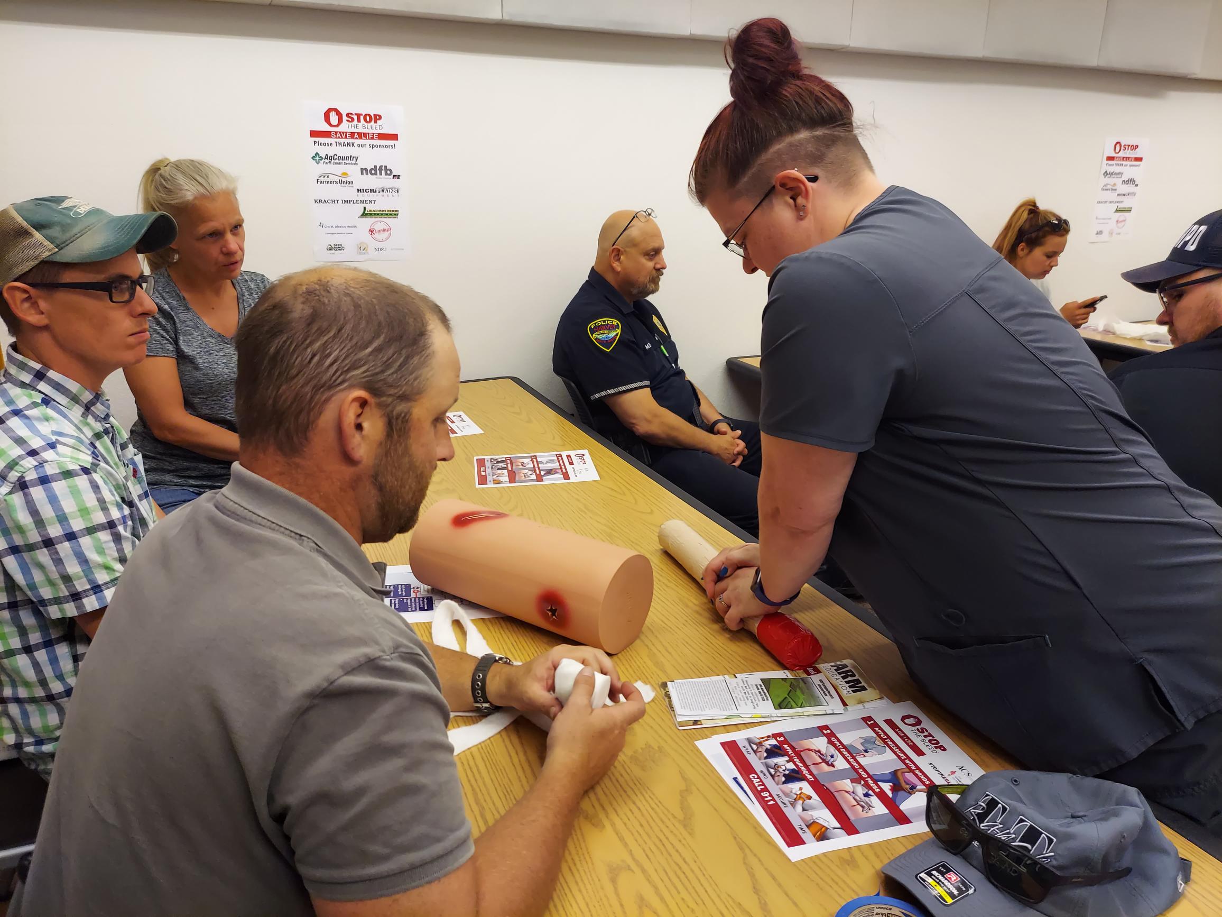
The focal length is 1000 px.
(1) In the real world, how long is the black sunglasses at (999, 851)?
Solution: 16.8 cm, roughly.
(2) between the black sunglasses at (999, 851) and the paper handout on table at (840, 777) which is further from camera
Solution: It's the paper handout on table.
